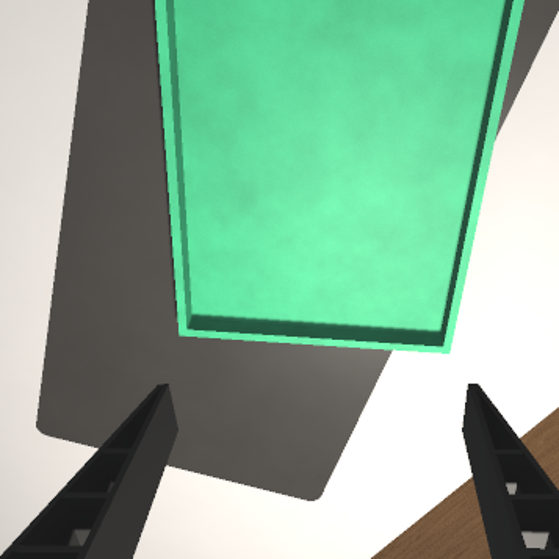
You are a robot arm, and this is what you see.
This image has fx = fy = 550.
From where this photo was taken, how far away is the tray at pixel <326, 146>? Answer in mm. roughly 386 millimetres
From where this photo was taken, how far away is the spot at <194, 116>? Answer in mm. roughly 387 millimetres
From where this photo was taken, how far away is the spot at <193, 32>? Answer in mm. roughly 362 millimetres
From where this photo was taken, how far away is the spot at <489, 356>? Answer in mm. roughly 457 millimetres
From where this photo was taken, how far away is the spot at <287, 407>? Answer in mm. roughly 504 millimetres
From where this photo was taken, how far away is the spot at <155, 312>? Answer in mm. roughly 469 millimetres
